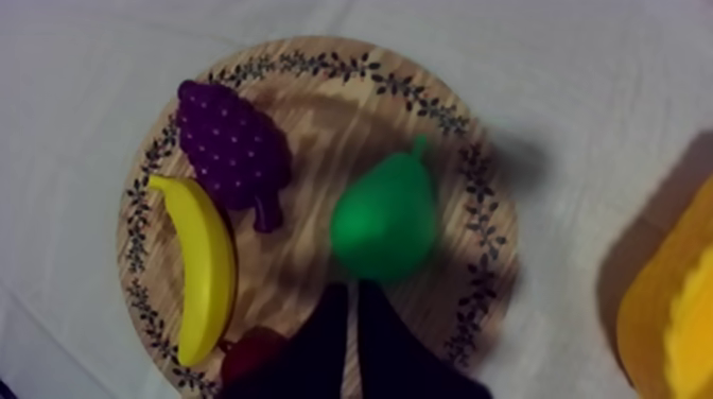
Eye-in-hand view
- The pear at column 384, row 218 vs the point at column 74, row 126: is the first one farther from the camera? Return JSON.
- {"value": false}
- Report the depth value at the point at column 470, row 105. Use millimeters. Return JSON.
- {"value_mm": 284}
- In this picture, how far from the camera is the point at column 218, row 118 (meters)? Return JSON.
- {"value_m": 0.257}
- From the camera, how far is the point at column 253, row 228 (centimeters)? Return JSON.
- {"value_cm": 26.3}
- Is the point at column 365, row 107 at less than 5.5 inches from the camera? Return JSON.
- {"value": false}
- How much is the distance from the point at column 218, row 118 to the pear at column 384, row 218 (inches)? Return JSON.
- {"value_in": 5.1}
